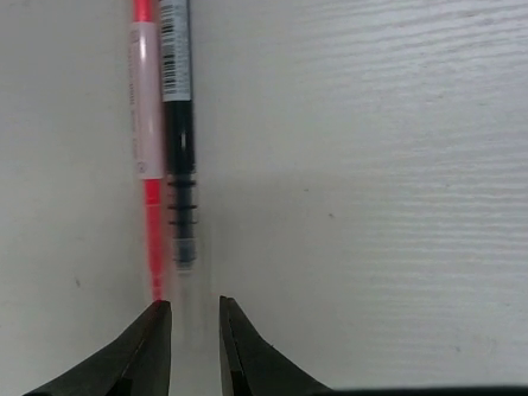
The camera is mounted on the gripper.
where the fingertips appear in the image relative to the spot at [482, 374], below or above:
Above.
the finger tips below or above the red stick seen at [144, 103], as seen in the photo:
Below.
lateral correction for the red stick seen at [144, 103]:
17 mm to the left.
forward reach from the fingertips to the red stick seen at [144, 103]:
54 mm.
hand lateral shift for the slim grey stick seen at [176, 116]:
6 mm to the left.
